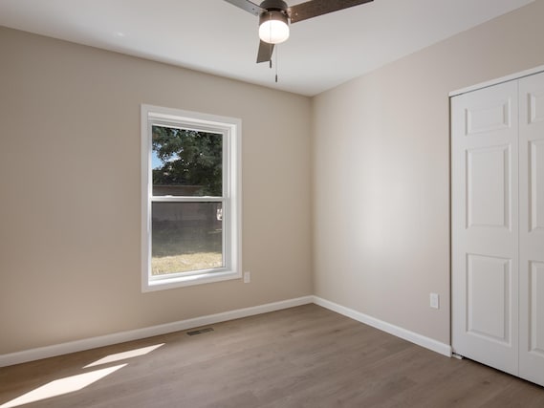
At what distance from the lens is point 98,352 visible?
2.84 m

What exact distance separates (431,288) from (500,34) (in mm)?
2072

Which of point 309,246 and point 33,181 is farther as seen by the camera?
point 309,246

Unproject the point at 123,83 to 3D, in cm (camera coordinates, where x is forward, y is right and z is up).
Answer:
(307, -137, 112)

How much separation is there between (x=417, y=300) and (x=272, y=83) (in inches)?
109

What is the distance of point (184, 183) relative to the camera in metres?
3.51

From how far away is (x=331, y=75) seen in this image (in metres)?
3.57

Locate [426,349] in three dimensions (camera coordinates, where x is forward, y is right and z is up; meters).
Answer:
(2.87, 1.36, -1.27)

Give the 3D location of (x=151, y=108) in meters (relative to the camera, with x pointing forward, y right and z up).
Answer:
(3.19, -1.16, 0.92)

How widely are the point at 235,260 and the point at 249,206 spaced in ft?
2.05

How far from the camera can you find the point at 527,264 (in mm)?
2302

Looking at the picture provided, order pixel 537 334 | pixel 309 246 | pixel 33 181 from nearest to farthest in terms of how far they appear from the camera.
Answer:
pixel 537 334, pixel 33 181, pixel 309 246

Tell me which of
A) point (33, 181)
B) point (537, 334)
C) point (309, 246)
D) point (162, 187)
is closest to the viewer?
point (537, 334)

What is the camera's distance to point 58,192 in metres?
2.79

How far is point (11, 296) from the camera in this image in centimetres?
262

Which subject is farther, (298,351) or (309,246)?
(309,246)

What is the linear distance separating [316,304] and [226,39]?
3144 mm

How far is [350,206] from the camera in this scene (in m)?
3.74

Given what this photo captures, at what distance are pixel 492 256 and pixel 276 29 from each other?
7.40 feet

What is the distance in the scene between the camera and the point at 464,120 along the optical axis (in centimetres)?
267

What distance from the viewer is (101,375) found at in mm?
2449

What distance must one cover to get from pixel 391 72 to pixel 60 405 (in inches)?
149

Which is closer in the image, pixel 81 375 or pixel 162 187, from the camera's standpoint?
pixel 81 375
